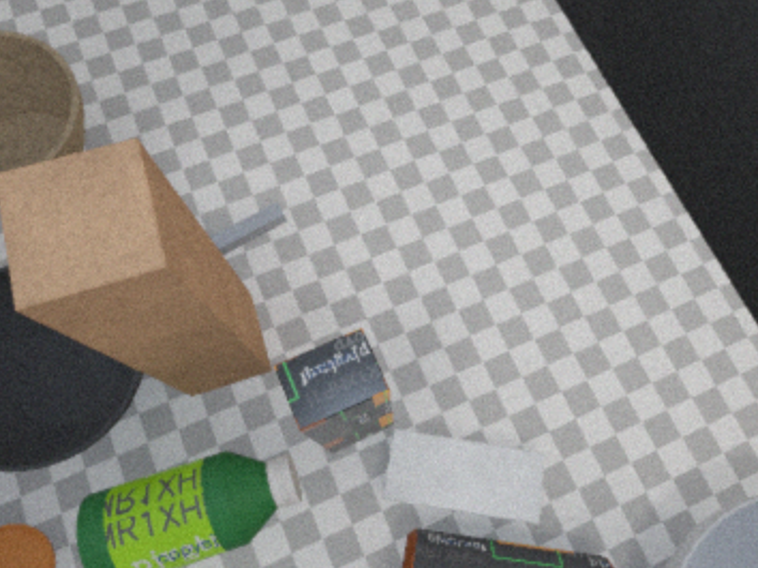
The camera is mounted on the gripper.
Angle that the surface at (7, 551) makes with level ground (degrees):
0
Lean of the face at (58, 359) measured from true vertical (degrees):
90
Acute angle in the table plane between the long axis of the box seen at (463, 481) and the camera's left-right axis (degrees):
10
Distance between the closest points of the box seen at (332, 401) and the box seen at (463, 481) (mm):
5
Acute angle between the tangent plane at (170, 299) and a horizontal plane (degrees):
90
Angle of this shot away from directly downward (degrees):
19
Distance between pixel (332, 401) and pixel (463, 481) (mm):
133
